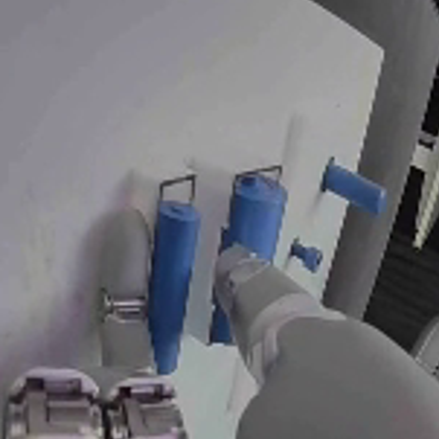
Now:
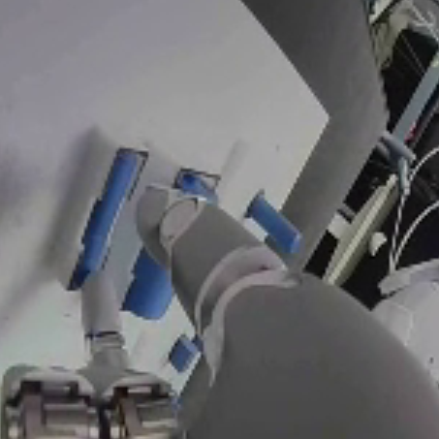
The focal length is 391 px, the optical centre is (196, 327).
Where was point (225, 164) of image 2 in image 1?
[284, 149]
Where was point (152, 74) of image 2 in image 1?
[178, 89]
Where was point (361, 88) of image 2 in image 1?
[409, 5]
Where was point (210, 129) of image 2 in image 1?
[260, 118]
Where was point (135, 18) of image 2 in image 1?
[140, 42]
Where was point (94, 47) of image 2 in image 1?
[105, 92]
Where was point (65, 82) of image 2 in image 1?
[84, 142]
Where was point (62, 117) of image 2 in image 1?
[93, 178]
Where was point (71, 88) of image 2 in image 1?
[93, 144]
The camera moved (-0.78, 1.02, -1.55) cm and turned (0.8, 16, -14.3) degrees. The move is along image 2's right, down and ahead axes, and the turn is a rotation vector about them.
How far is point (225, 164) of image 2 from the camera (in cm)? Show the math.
Same point in image 1: (284, 149)
Lens distortion: too large to triangulate
Depth ~ 23.1 cm
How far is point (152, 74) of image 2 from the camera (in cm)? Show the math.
Same point in image 1: (178, 89)
Lens distortion: too large to triangulate
Depth ~ 14.3 cm
